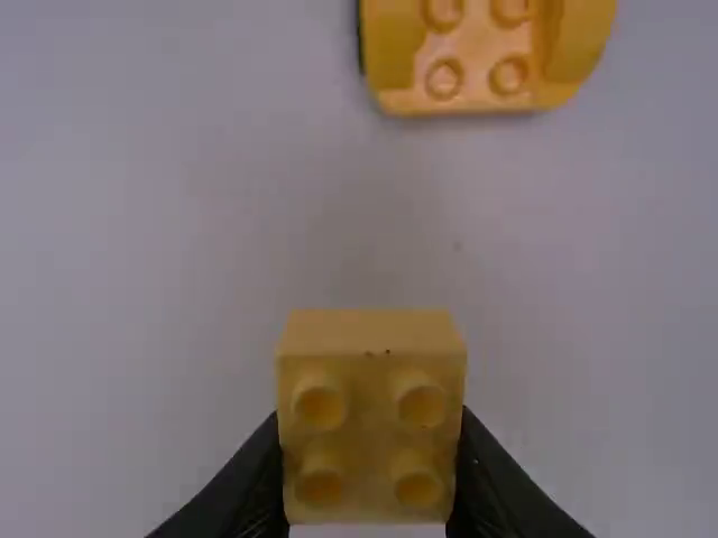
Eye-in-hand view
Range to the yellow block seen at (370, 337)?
Approximately 3.1 inches

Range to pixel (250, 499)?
Approximately 2.4 inches

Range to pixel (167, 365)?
Approximately 6.0 inches

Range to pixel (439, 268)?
Approximately 5.5 inches

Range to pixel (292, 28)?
Approximately 4.9 inches

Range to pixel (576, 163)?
Approximately 5.1 inches

